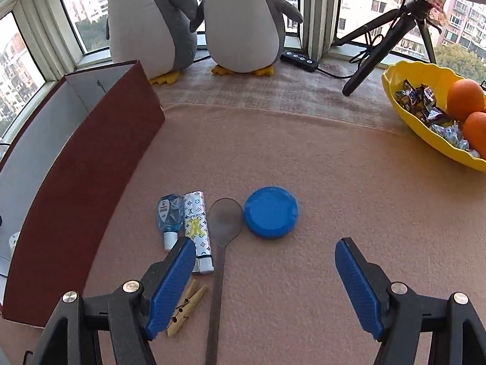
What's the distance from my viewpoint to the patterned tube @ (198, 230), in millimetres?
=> About 205 mm.
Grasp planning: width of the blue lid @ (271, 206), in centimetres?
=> Around 5.0 cm, I'd say.
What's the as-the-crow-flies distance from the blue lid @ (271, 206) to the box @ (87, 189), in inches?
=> Close to 7.4 in.
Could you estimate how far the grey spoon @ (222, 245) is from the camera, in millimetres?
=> About 203 mm from the camera.
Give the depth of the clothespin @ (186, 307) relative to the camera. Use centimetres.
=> I'd say 16.7 cm.
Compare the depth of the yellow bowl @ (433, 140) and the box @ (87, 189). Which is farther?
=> The yellow bowl sits farther back.
